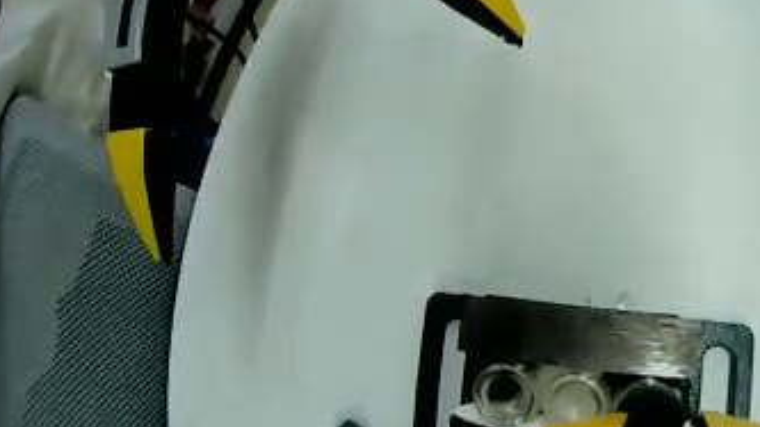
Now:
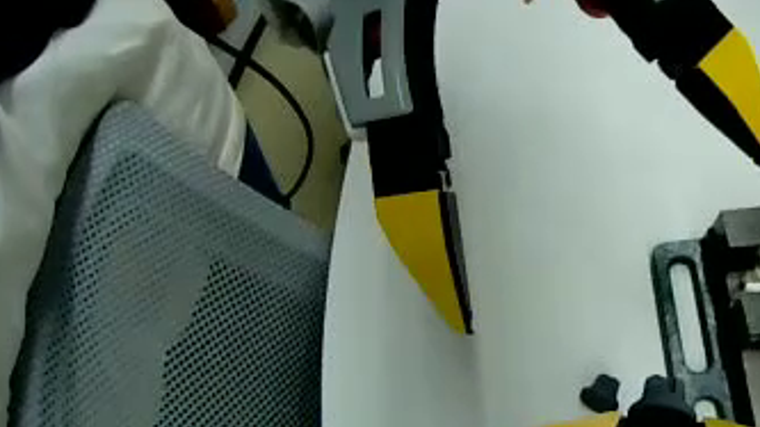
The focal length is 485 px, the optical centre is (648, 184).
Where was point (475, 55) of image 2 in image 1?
[356, 3]
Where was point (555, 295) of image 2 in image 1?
[333, 315]
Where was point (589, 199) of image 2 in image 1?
[394, 211]
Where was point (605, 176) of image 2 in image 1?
[419, 185]
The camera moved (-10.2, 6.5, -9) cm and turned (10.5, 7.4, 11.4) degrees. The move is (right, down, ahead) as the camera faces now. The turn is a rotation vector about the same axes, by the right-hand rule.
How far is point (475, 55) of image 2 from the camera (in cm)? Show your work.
Same point in image 1: (356, 3)
Lens distortion: too large to triangulate
Depth by eye ≈ 32.0 cm
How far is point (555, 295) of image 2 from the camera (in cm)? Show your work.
Same point in image 1: (333, 315)
Lens distortion: too large to triangulate
Depth by eye ≈ 23.8 cm
